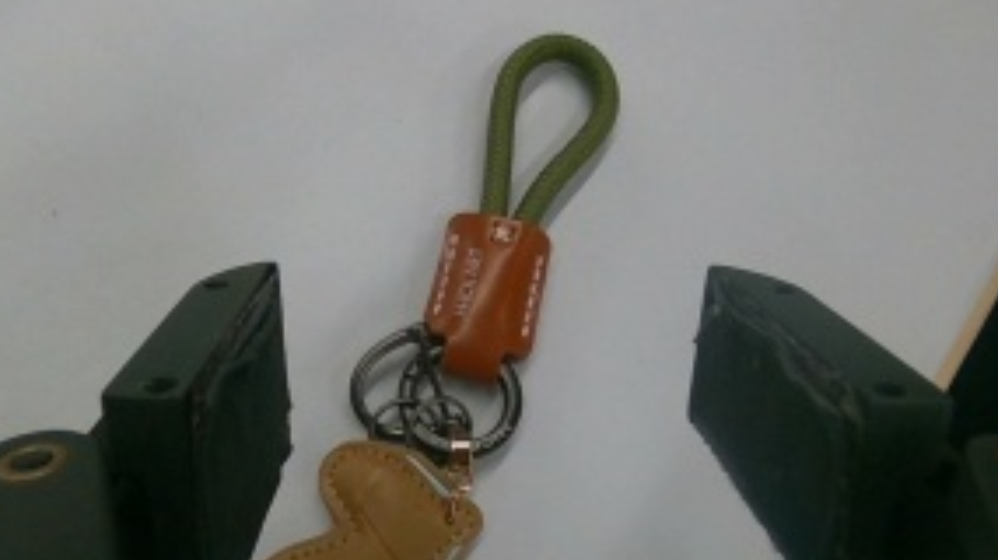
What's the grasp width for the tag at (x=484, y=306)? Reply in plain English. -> My estimate is 2.4 centimetres.
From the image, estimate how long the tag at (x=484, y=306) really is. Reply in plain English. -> Best guess, 3.9 centimetres.
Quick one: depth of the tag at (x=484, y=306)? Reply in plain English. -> Around 17.3 centimetres.
